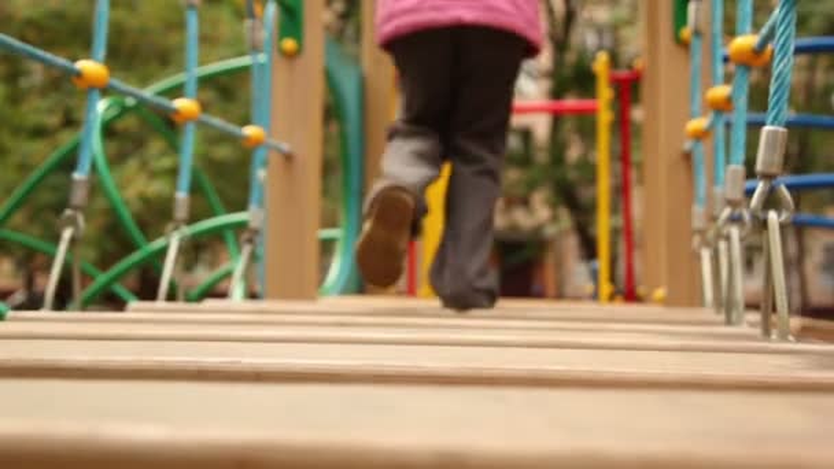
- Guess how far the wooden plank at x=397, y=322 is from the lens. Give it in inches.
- approx. 69.3 inches
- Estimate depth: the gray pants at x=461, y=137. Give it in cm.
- approx. 212.5 centimeters
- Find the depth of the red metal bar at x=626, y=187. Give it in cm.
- approx. 340.4 centimeters
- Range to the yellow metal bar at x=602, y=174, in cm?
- approx. 334.6 centimeters
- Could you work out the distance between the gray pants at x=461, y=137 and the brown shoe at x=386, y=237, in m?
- approx. 0.270 meters
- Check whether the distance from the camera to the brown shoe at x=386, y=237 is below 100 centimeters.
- no
